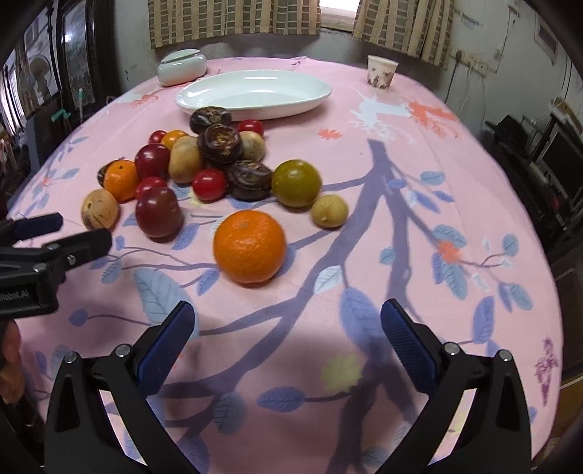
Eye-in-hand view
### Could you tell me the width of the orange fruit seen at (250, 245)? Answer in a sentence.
The breadth of the orange fruit seen at (250, 245) is about 4.4 centimeters.

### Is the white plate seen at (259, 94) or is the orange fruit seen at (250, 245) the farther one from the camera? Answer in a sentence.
Of the pair the white plate seen at (259, 94) and the orange fruit seen at (250, 245), the one farther out is the white plate.

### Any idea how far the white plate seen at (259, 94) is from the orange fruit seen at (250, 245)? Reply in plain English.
Straight-line distance, the white plate seen at (259, 94) to the orange fruit seen at (250, 245): 33.7 centimeters.

